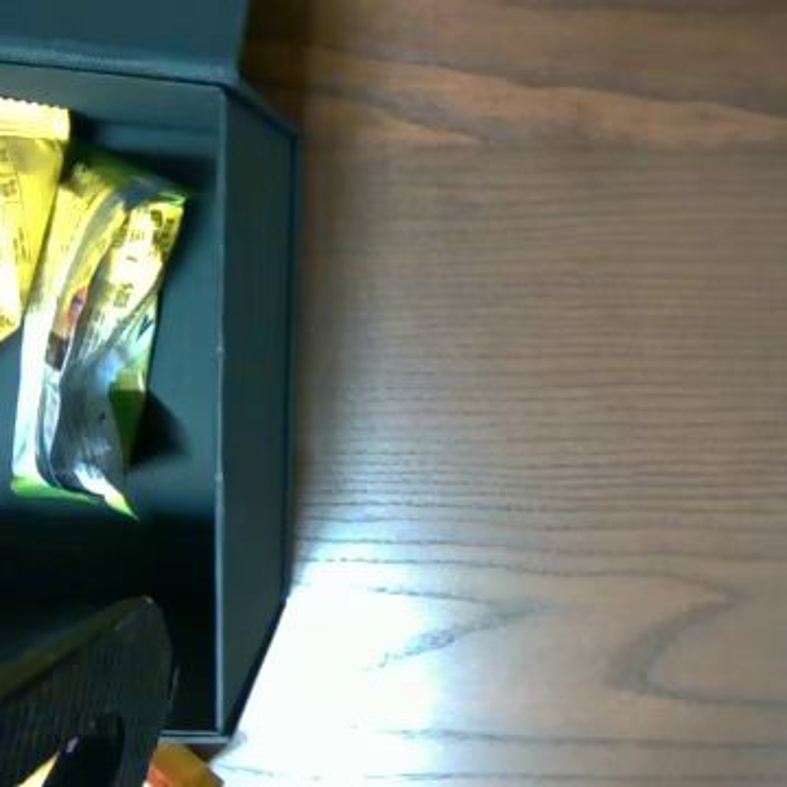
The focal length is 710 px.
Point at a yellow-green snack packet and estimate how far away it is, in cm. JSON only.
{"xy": [116, 219], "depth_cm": 21.6}
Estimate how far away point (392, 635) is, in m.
0.288
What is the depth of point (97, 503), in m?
0.263
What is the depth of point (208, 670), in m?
0.231
